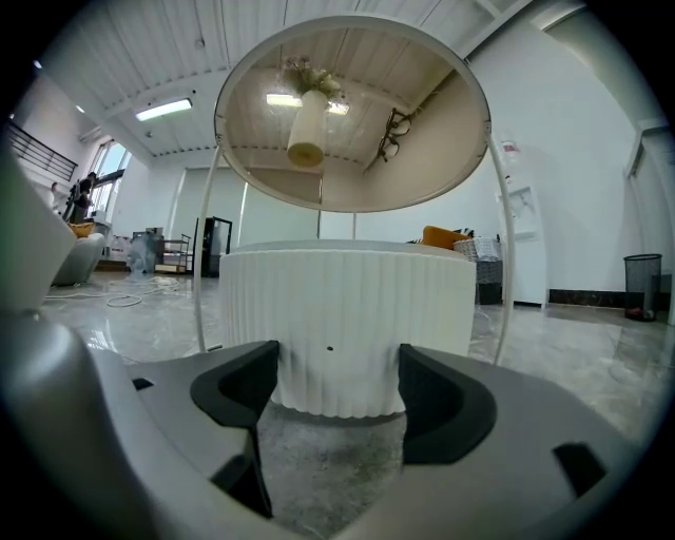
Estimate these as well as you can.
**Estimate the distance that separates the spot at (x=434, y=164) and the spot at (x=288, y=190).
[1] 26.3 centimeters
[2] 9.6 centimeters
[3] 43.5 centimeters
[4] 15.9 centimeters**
[3]

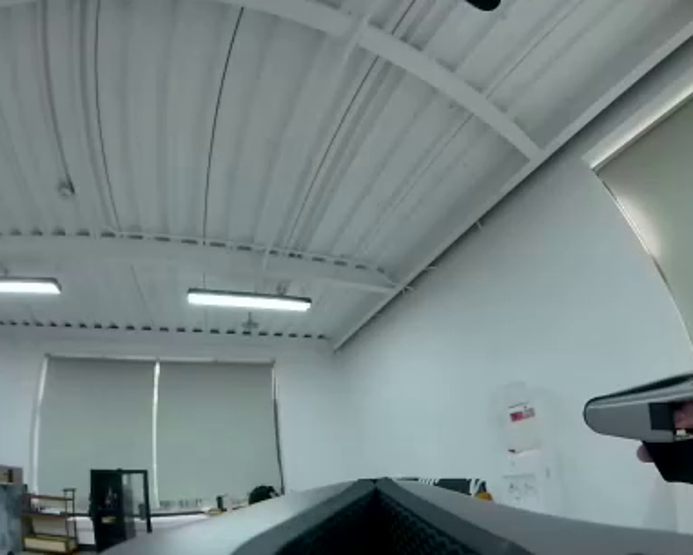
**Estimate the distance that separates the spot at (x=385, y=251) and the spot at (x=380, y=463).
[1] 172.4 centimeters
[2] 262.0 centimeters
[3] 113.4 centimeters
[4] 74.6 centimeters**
[2]

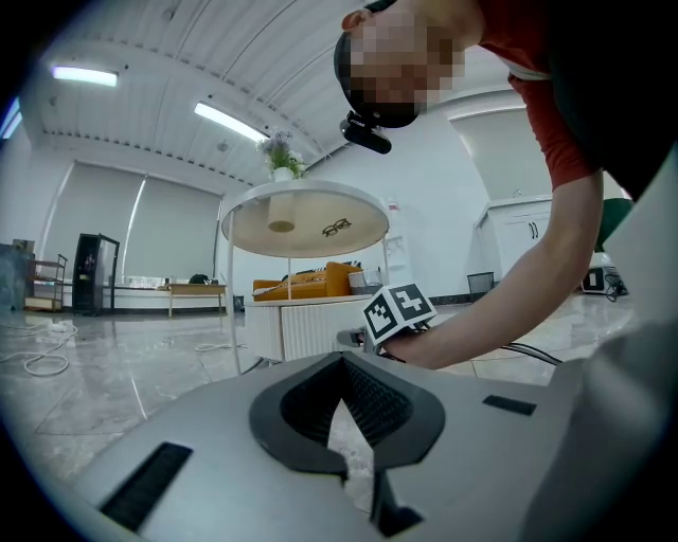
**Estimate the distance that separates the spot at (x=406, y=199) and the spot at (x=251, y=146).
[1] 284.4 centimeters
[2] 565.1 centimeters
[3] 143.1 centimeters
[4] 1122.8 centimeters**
[1]

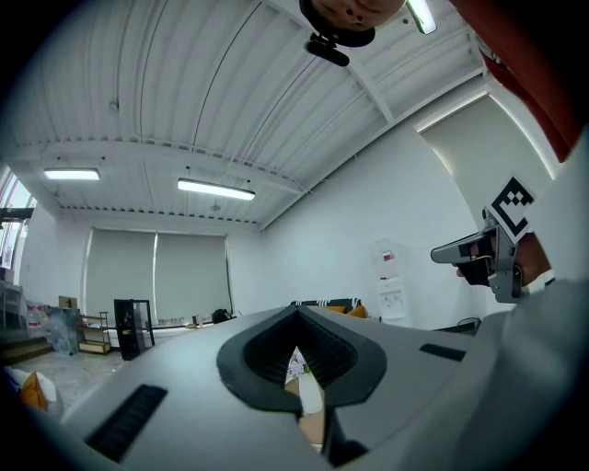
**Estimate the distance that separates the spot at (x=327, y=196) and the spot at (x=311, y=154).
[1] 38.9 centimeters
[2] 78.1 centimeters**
[2]

